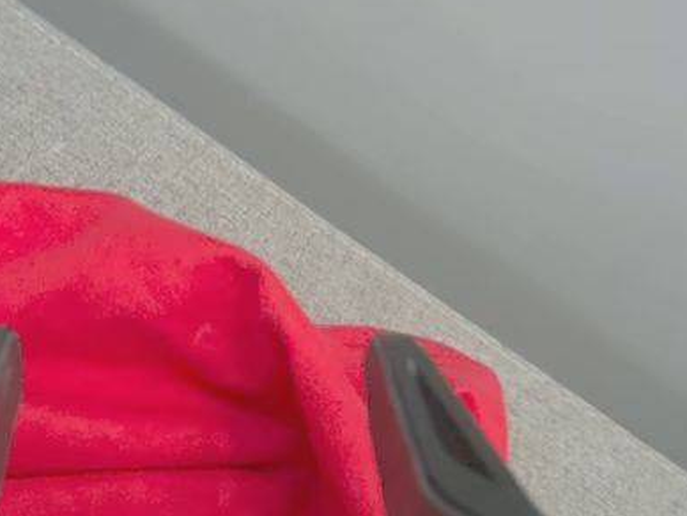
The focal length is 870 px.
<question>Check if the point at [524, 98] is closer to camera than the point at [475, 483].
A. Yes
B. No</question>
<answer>B. No</answer>
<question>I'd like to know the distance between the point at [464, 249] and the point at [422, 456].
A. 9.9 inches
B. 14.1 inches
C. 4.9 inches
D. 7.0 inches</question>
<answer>B. 14.1 inches</answer>
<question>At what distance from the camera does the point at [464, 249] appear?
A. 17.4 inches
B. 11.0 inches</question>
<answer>A. 17.4 inches</answer>
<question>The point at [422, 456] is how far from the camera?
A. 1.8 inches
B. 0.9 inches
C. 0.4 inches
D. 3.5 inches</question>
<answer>D. 3.5 inches</answer>
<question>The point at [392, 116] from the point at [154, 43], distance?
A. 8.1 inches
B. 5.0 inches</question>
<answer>B. 5.0 inches</answer>
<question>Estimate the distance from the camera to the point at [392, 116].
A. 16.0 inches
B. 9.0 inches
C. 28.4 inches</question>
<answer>A. 16.0 inches</answer>
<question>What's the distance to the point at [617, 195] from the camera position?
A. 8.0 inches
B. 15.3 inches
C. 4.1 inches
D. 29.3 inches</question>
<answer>B. 15.3 inches</answer>
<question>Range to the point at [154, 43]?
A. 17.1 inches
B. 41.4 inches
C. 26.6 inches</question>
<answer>A. 17.1 inches</answer>
